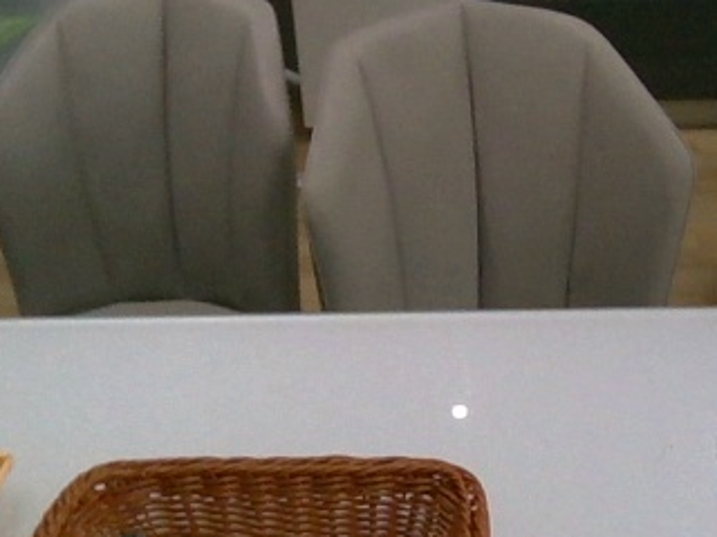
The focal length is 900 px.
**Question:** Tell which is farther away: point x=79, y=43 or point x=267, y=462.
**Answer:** point x=79, y=43

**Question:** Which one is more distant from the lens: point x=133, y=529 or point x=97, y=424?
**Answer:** point x=97, y=424

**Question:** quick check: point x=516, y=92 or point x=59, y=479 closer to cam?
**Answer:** point x=59, y=479

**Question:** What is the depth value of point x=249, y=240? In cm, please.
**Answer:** 120.7

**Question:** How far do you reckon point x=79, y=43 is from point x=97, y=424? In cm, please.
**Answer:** 67.0

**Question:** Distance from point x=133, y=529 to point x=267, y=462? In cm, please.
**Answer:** 9.2

